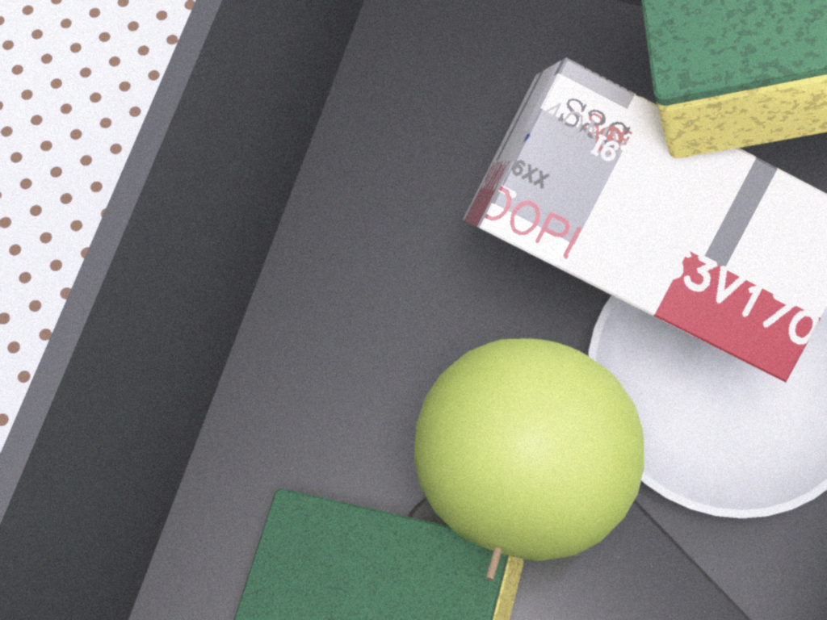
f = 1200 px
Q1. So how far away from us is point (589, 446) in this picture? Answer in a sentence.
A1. The camera is 37.3 cm from point (589, 446).

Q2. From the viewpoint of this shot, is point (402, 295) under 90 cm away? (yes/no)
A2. Yes

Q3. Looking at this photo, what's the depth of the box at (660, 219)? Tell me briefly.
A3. 40.6 cm, roughly.

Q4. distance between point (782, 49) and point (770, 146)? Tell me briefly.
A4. Roughly 17.9 cm.

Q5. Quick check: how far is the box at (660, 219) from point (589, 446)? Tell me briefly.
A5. approx 8.5 cm

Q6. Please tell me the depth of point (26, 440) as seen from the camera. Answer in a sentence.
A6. The depth is 32.2 cm.

